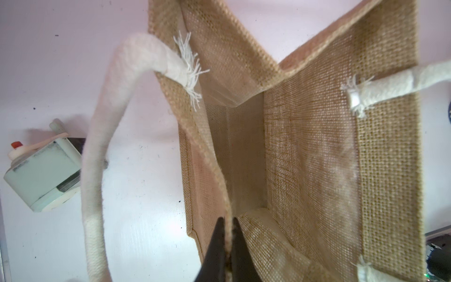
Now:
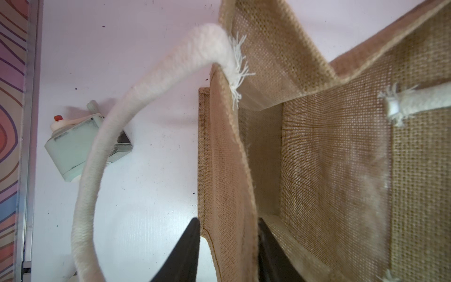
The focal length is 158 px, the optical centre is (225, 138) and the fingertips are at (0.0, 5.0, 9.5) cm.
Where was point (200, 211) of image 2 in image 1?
[188, 212]
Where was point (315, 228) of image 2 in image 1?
[299, 218]
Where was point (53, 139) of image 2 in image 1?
[13, 170]
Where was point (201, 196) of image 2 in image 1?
[188, 197]
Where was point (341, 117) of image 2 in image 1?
[312, 110]
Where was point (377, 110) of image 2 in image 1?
[341, 102]
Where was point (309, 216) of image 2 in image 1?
[293, 207]
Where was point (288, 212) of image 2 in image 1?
[274, 203]
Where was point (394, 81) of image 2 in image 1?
[354, 73]
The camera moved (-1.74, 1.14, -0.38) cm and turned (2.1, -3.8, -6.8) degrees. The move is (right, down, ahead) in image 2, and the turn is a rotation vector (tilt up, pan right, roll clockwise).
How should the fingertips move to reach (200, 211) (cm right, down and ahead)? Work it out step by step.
Same point in image 1: (188, 212)
Lens distortion: small
With the camera's turn undone = (188, 212) rotated by (-2.1, 3.8, 6.8) degrees = (190, 214)
Disparity in x = 190 - 200 = -10 px
Pixels from centre = 190 - 225 = -35 px
Depth = (focal length · move right - pixels from centre · move ahead) / disparity = (158 · (-1.74) - (-35) · (-0.38)) / (-10) = (-274.92 - 13.3) / (-10) = -288.22 / (-10) = 28.8 cm
Right of the camera ≈ -4.7 cm
Down from the camera ≈ 12.4 cm
Offset = (right, down, depth) - fingertips = (-4.7, 12.4, 28.8) - (0.0, 5.0, 9.5) = (-4.7, 7.4, 19.3) cm
Between the fingers? no
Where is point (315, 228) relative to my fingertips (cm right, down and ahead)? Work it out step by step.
Same point in image 1: (299, 218)
Lens distortion: small
With the camera's turn undone = (299, 218) rotated by (-2.1, 3.8, 6.8) degrees = (303, 238)
Disparity in x = 303 - 315 = -12 px
Pixels from centre = 303 - 225 = 78 px
Depth = (focal length · move right - pixels from centre · move ahead) / disparity = (158 · (-1.74) - 78 · (-0.38)) / (-12) = (-274.92 - (-29.64)) / (-12) = -245.28 / (-12) = 20.4 cm
Right of the camera ≈ 11.6 cm
Down from the camera ≈ 10.9 cm
Offset = (right, down, depth) - fingertips = (11.6, 10.9, 20.4) - (0.0, 5.0, 9.5) = (11.6, 5.9, 10.9) cm
Between the fingers? no
